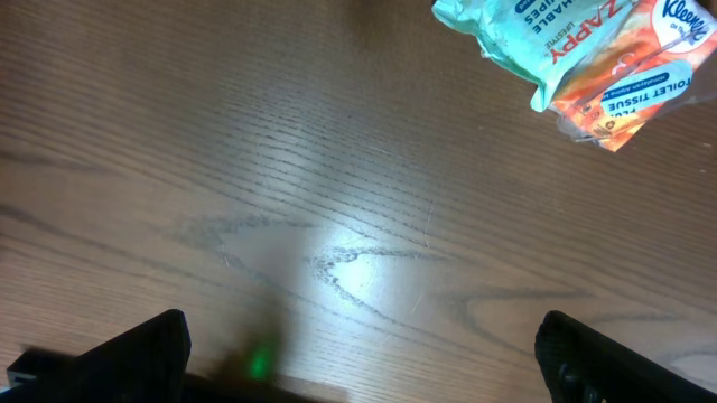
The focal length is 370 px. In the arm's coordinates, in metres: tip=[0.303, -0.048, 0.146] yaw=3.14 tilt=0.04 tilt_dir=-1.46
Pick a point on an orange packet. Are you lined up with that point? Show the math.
Orange packet: pixel (635, 76)
Where the gripper would land: (363, 155)
Gap right in the picture: about 0.140 m
Gap up in the picture: about 0.054 m
Picture right, in the arm's axes = (cos(yaw), sin(yaw)) = (cos(3.14), sin(3.14)) = (-1.000, 0.002)
Picture up, in the arm's axes = (-sin(yaw), cos(yaw)) = (-0.002, -1.000)
Move = gap right * picture right + gap up * picture up = 0.140 * (-1.000, 0.002) + 0.054 * (-0.002, -1.000) = (-0.140, -0.054) m
Target = tip + move = (0.303, -0.048) + (-0.140, -0.054) = (0.163, -0.102) m
Distance to move = sqrt((-0.140)^2 + (-0.054)^2) = 0.150 m
Lined up (within 0.02 m)? 0.150 >= 0.02, so no
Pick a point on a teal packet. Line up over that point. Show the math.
Teal packet: pixel (539, 35)
Where the gripper would land: (363, 155)
Gap right in the picture: about 0.084 m
Gap up in the picture: about 0.073 m
Picture right, in the arm's axes = (cos(yaw), sin(yaw)) = (cos(3.14), sin(3.14)) = (-1.000, 0.002)
Picture up, in the arm's axes = (-sin(yaw), cos(yaw)) = (-0.002, -1.000)
Move = gap right * picture right + gap up * picture up = 0.084 * (-1.000, 0.002) + 0.073 * (-0.002, -1.000) = (-0.084, -0.073) m
Target = tip + move = (0.303, -0.048) + (-0.084, -0.073) = (0.219, -0.121) m
Distance to move = sqrt((-0.084)^2 + (-0.073)^2) = 0.111 m
Lined up already (within 0.02 m)? 0.111 >= 0.02, so no
